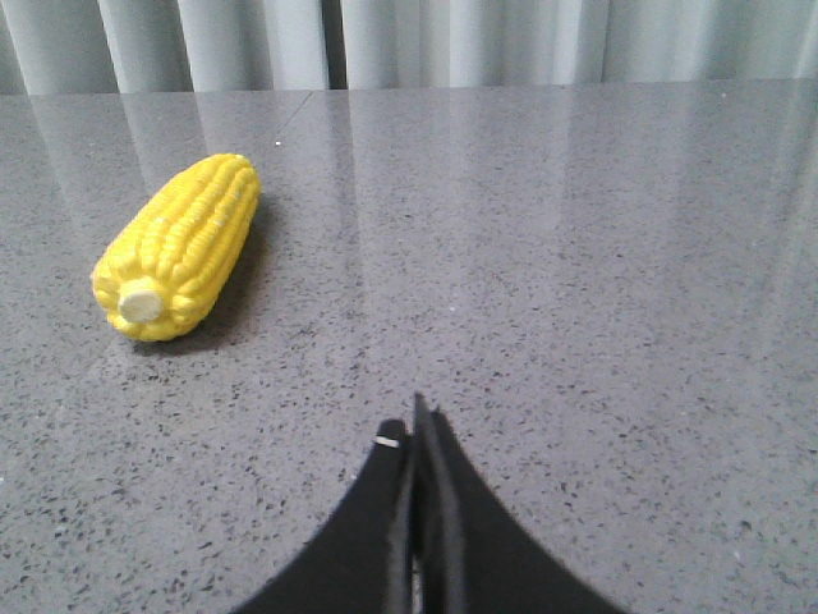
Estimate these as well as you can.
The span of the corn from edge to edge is 5.2 centimetres.
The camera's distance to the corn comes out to 25.7 centimetres.
